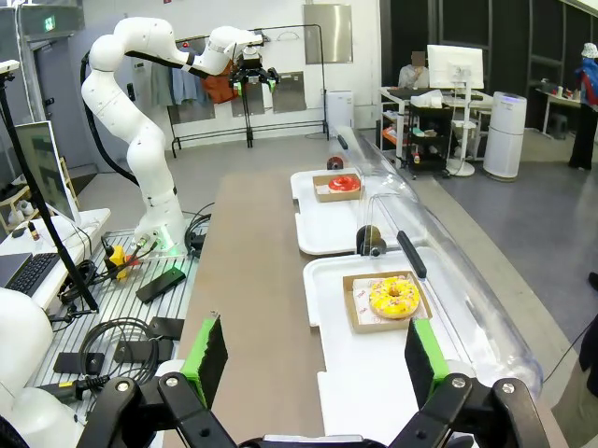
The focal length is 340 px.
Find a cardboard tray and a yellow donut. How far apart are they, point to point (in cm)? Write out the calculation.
Cardboard tray: at (358, 326), depth ≈ 56.4 cm
Yellow donut: at (393, 296), depth ≈ 61.3 cm
Difference across the image ≈ 8.6 cm
Depth difference = 61.3 - 56.4 = 4.9 cm
Distance = √(difference across the image² + depth difference²) = √(8.6² + 4.9²) = 9.9 cm
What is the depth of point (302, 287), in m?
0.68
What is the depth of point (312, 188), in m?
1.04
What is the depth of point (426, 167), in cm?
313.4
